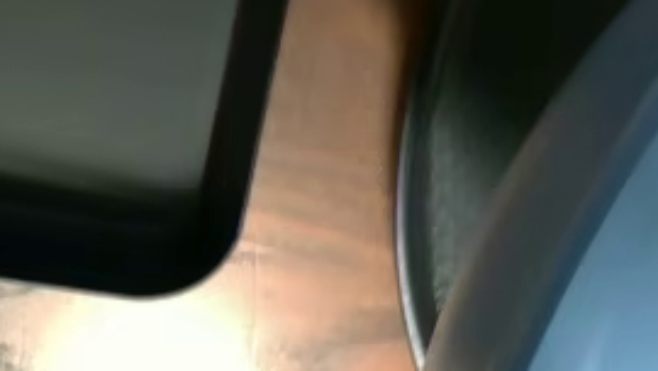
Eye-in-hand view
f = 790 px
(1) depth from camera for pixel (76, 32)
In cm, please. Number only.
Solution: 23.8
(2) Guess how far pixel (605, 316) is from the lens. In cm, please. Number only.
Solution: 10.6
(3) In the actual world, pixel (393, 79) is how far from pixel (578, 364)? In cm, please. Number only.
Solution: 16.4
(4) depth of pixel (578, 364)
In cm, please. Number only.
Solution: 10.7
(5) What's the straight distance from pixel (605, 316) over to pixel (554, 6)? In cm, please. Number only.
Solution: 17.6
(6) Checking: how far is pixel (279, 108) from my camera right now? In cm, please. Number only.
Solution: 25.5
